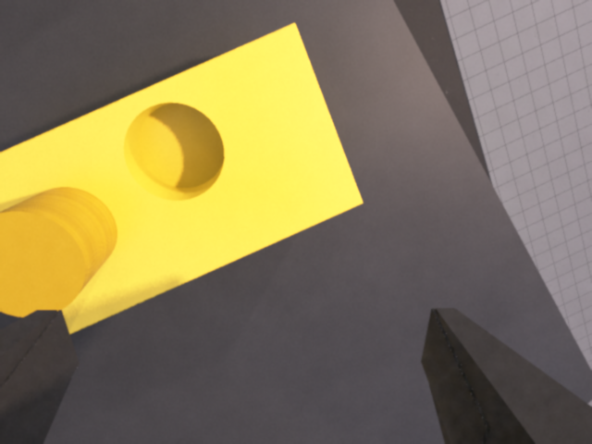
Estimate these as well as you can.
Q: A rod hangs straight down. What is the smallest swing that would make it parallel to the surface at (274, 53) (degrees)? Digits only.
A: 90
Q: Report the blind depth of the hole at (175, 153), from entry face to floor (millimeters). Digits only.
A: 25
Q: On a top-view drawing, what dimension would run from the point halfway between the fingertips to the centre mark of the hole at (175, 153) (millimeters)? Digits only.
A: 41
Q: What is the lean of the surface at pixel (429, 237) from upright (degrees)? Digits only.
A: 90
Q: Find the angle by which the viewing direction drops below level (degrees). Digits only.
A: 72
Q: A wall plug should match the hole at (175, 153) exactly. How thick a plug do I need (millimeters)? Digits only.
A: 38
